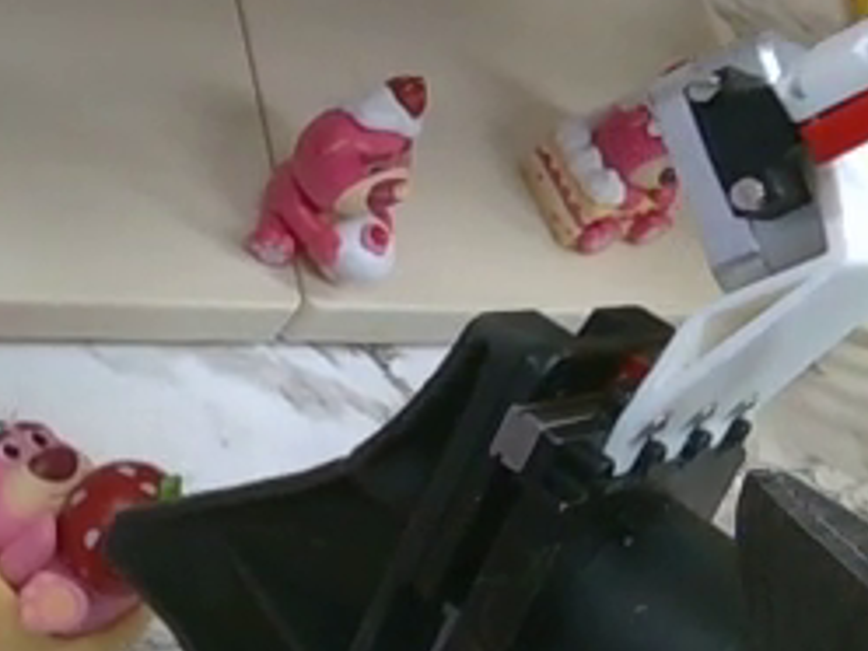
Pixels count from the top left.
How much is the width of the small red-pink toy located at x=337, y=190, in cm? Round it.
About 4 cm.
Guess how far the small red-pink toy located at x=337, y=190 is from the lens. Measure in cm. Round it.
About 39 cm.
